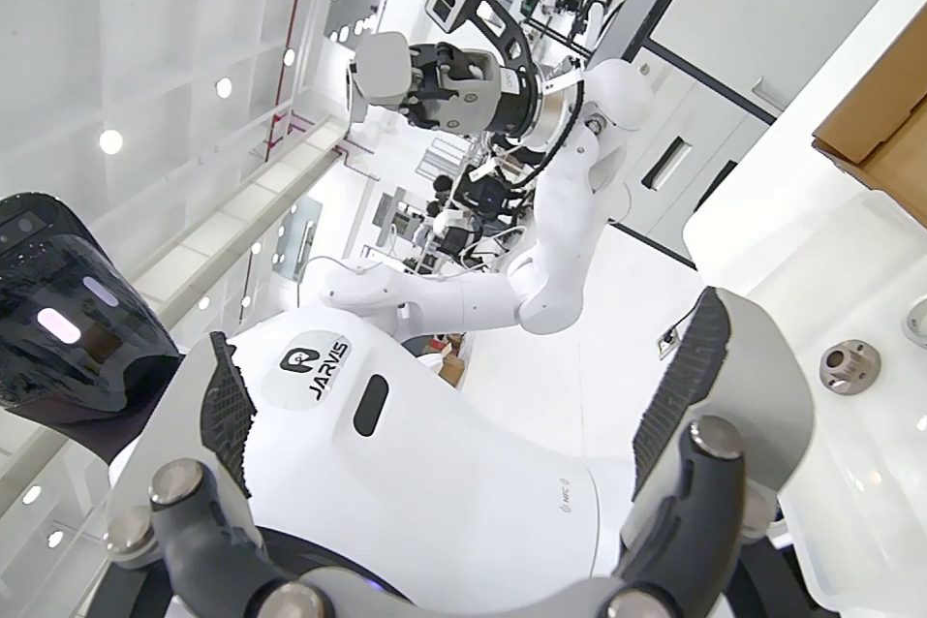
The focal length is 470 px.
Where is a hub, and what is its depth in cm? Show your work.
Position in the image: (849, 370)
Edge pixels: (850, 340), (850, 395)
Apparent size = 395 − 340 = 55 px
Real size ≈ 5.3 cm
Distance = focal length × real size ÷ apparent size = 470 × 5.3 ÷ 55 = 45.3 cm
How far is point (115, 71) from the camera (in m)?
3.74
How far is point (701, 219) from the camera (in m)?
0.85
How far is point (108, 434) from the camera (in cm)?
44.3
